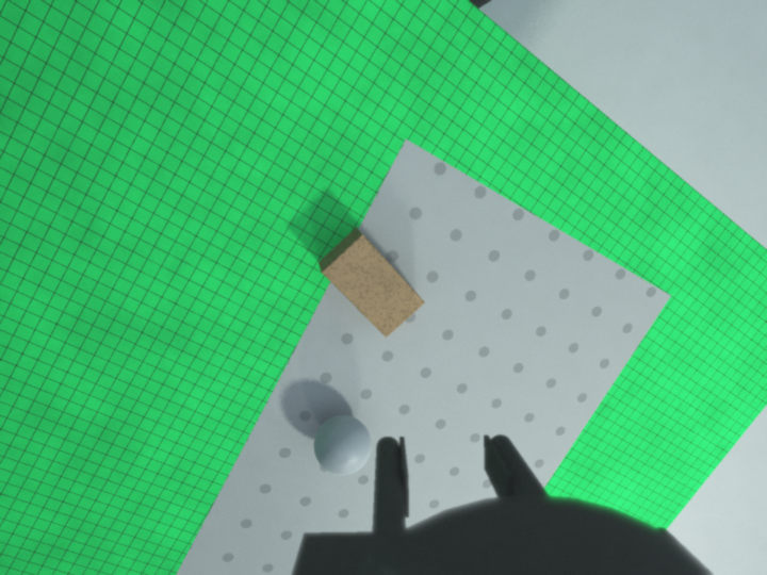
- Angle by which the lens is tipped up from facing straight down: 20°
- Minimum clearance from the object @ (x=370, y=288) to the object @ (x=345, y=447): 0.09 m
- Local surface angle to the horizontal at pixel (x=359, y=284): 0°
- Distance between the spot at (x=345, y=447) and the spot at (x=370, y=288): 0.15 m
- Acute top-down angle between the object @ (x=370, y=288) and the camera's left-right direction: 49°
